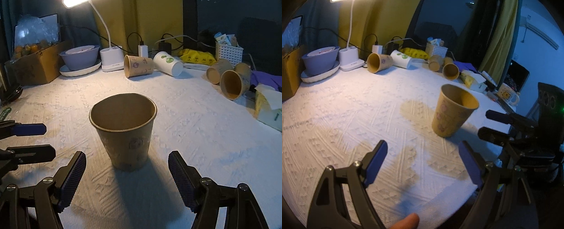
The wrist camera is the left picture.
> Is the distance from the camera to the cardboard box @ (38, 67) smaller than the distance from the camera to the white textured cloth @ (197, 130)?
No.
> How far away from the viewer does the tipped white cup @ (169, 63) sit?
0.404 metres.
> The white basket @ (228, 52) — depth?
0.388 metres.
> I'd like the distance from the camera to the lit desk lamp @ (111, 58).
0.502 metres.
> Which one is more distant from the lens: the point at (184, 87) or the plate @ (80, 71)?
The plate @ (80, 71).
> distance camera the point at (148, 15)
0.426 metres.
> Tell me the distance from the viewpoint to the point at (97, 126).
0.127 metres.
